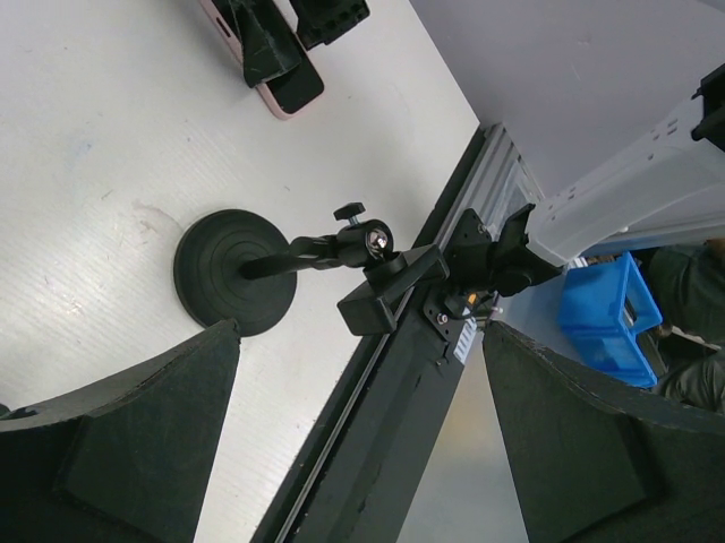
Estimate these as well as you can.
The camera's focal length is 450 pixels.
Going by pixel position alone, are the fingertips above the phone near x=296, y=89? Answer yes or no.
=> no
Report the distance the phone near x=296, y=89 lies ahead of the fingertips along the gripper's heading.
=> 13.5 in
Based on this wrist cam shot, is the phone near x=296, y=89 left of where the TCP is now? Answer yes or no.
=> yes
